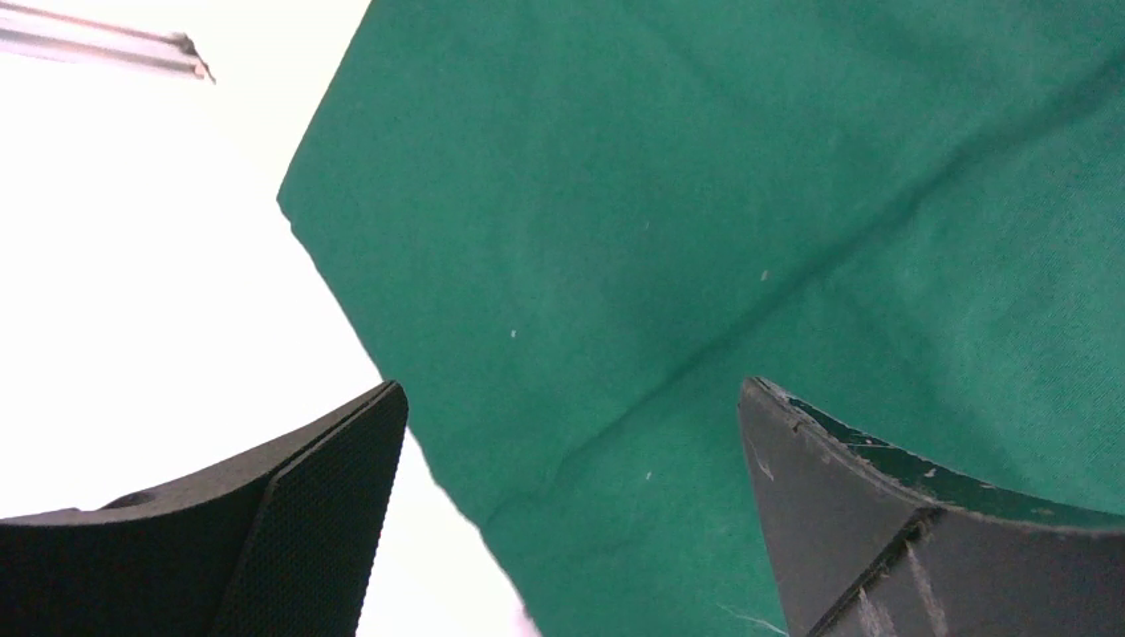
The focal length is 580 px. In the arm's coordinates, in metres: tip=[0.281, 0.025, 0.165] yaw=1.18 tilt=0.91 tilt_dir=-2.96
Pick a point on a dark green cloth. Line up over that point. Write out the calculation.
Dark green cloth: at (634, 202)
Where the gripper would land: (746, 324)
Offset right in the picture ≈ -0.057 m
Offset up in the picture ≈ 0.057 m
Picture right, in the arm's axes = (cos(yaw), sin(yaw)) = (cos(1.18), sin(1.18)) = (0.381, 0.925)
Picture up, in the arm's axes = (-sin(yaw), cos(yaw)) = (-0.925, 0.381)
Move = offset right · picture right + offset up · picture up = -0.057 · (0.381, 0.925) + 0.057 · (-0.925, 0.381) = (-0.074, -0.031) m
Goal = tip + move = (0.281, 0.025) + (-0.074, -0.031) = (0.207, -0.006) m
Length of the move = √((-0.074)² + (-0.031)²) = 0.080 m
Lined up to begin with (within 0.02 m)? 0.080 ≥ 0.02, so no
